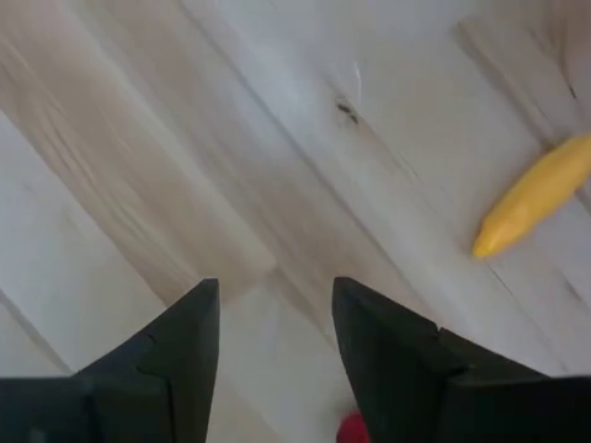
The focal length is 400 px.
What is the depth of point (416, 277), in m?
0.159
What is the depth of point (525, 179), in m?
0.154
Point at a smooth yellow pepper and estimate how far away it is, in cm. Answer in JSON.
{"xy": [548, 185], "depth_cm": 14.9}
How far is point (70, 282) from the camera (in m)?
0.151
